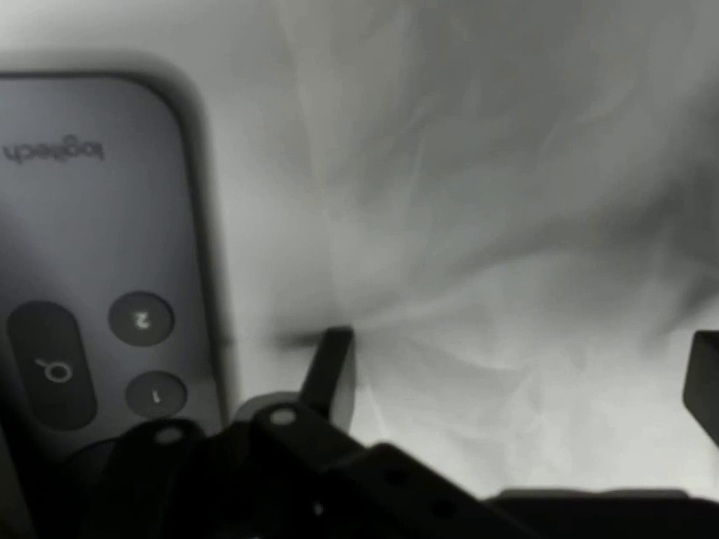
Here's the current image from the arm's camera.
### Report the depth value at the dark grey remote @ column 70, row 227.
Around 125 mm.

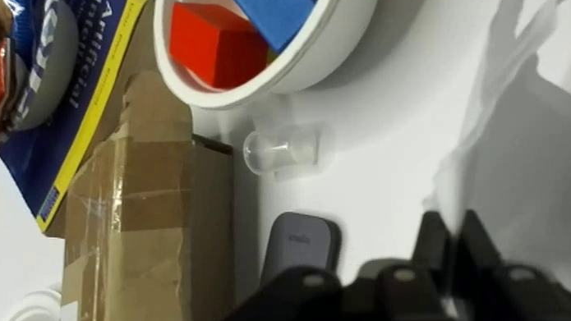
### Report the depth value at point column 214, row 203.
Around 355 mm.

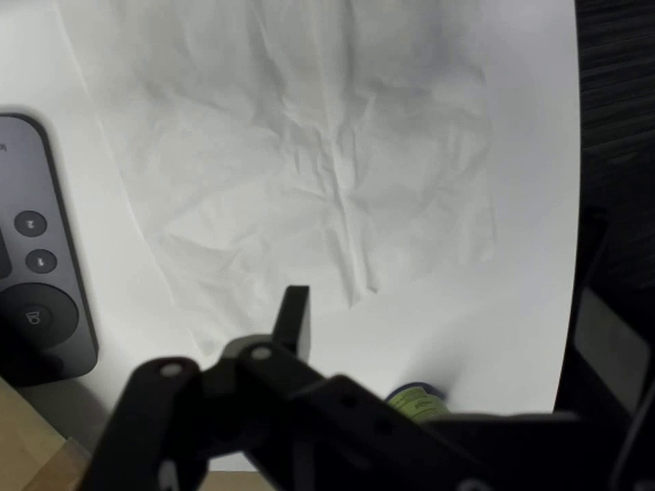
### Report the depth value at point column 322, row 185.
Around 283 mm.

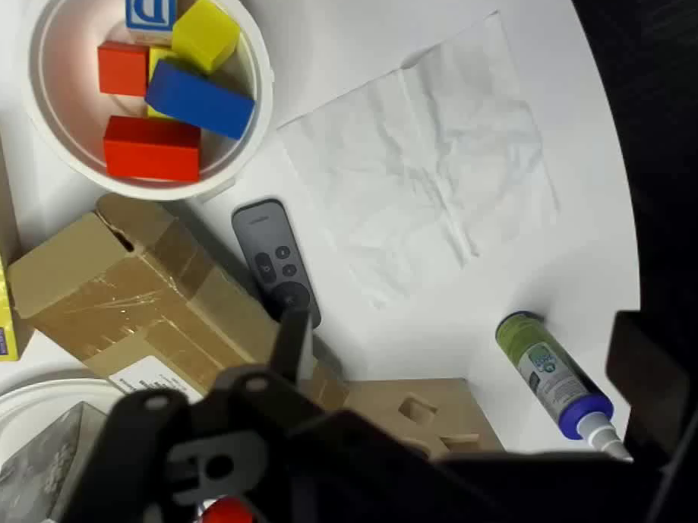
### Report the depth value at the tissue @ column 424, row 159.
Around 488 mm.

